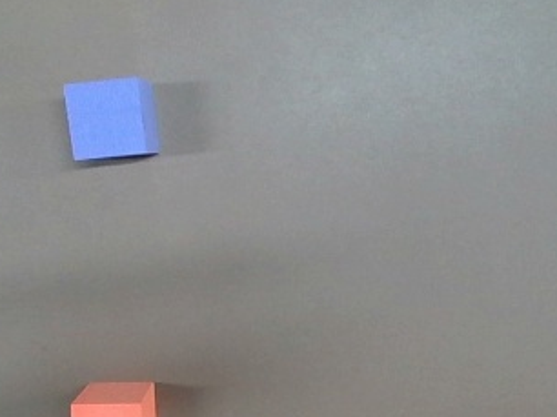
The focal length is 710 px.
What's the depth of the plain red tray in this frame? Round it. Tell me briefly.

I'd need a view that shows the plain red tray, and this one doesn't.

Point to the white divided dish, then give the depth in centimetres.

I can't see the white divided dish here.

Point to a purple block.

(113, 119)

